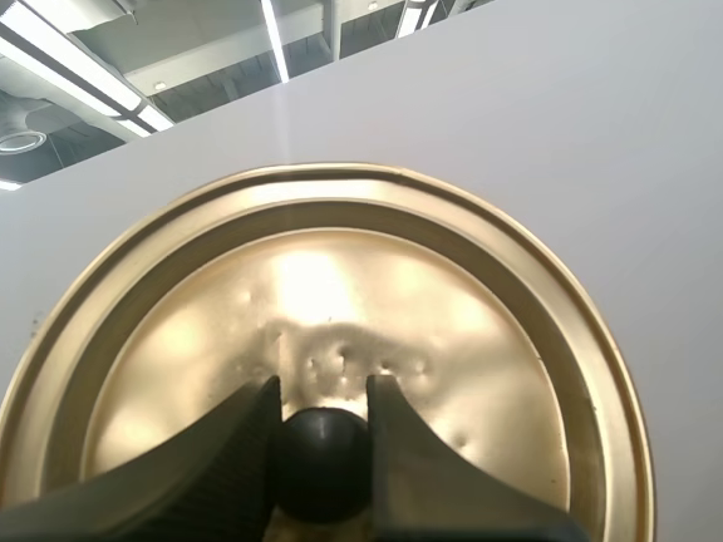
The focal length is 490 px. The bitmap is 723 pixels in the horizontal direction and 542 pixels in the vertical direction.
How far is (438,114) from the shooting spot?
37.0cm

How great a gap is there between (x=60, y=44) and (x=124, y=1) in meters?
0.31

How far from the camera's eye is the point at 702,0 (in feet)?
1.31

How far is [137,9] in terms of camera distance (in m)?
1.62

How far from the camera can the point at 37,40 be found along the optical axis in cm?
131.8

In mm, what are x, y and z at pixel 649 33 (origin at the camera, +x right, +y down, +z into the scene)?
(235, -194, 390)

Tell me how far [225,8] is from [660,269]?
1.89 meters

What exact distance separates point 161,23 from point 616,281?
74.28 inches

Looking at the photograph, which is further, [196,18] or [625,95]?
[196,18]

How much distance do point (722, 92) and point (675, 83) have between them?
1.33 inches

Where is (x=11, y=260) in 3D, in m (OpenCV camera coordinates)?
(-0.226, -0.007, 0.320)

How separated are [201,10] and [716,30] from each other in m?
1.78

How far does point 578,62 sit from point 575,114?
54 millimetres

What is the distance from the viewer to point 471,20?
406 mm

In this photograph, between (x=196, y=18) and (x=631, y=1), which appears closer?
(x=631, y=1)

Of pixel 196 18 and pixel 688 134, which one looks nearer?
pixel 688 134

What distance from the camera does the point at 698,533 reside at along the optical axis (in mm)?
249

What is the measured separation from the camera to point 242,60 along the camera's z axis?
6.825 ft

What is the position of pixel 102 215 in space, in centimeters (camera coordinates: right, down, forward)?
(-17.6, -3.8, 33.4)

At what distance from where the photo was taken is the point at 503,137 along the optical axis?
1.178 ft

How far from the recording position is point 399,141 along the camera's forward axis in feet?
1.19
